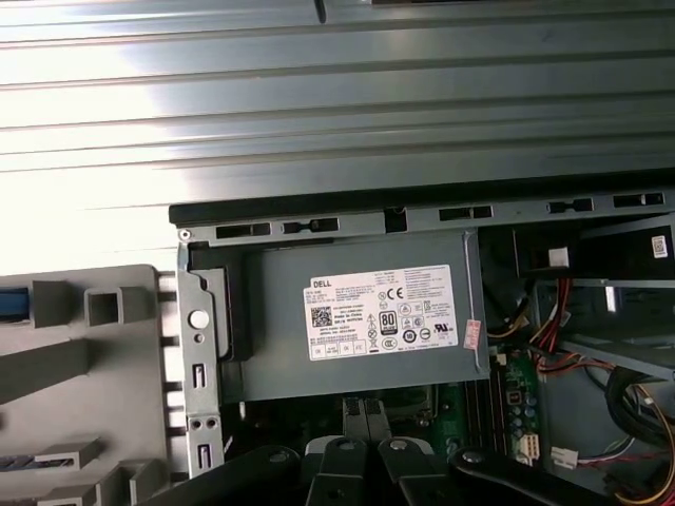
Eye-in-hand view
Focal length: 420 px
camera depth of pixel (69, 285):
36.3 cm
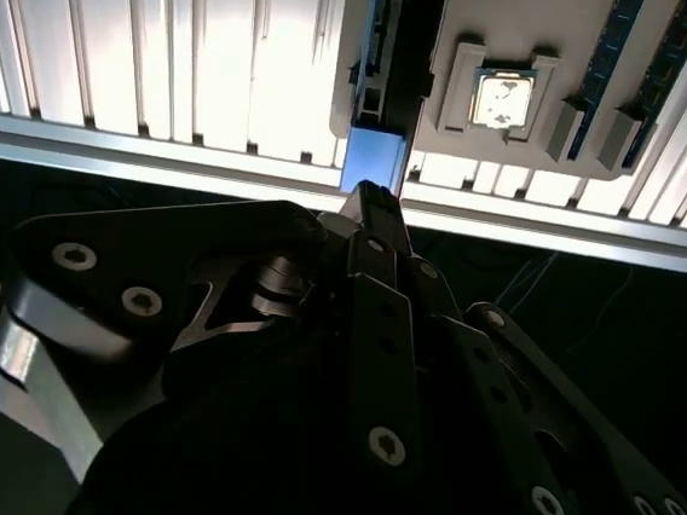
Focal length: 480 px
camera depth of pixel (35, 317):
6.9 cm
